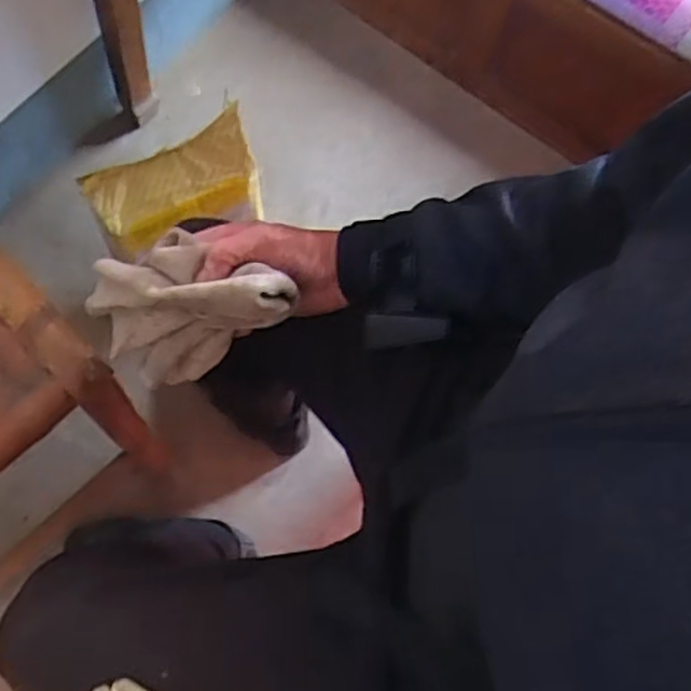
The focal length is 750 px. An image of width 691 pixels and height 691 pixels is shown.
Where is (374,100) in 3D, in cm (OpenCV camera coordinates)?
(5.4, -46.6, 141.8)

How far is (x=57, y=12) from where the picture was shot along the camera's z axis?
1070 mm

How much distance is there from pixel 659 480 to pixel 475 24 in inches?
20.30

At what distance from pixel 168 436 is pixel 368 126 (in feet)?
2.21

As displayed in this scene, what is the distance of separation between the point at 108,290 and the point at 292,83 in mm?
929

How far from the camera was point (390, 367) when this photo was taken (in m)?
0.61

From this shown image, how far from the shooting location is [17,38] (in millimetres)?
1058

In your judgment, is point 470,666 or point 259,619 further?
point 259,619

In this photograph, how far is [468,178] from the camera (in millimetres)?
1354

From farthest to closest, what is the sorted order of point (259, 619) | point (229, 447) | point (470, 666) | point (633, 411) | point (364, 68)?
point (364, 68)
point (229, 447)
point (259, 619)
point (470, 666)
point (633, 411)

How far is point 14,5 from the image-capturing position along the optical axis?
1015 mm

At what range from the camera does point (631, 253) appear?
0.33 metres

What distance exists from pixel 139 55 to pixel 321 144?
357mm

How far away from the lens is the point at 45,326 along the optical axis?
2.422 ft

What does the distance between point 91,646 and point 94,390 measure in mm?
265

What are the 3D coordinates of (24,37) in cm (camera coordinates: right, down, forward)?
(-47.4, -45.6, 106.3)

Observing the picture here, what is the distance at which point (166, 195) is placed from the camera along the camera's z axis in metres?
1.04

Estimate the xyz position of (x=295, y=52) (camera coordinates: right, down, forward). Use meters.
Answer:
(-0.098, -0.577, 1.452)

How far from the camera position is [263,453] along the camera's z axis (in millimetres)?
1208

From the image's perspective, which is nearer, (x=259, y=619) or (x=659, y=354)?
(x=659, y=354)

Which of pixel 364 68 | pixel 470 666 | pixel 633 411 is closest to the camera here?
pixel 633 411

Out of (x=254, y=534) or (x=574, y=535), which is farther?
(x=254, y=534)

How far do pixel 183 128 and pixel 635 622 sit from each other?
4.311ft
